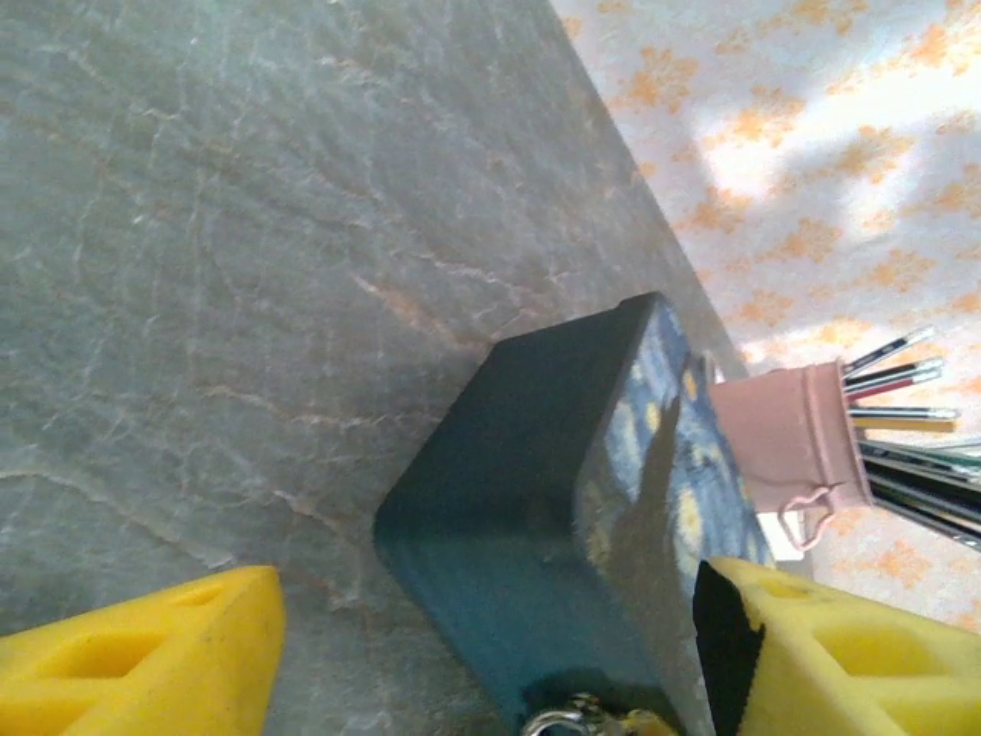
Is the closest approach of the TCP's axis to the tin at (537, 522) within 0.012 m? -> no
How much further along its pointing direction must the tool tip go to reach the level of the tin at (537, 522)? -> 0.05 m
